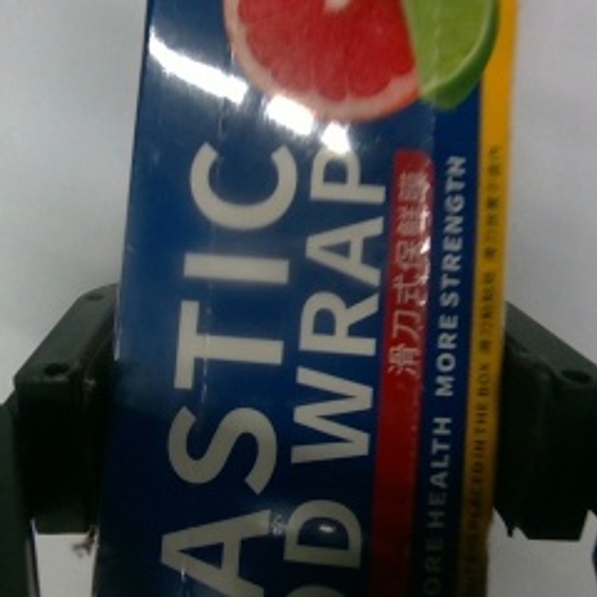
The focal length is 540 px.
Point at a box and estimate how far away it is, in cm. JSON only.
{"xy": [297, 486], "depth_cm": 6.3}
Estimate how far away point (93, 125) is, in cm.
12.8
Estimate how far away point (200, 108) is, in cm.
6.5
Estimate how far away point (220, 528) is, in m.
0.063
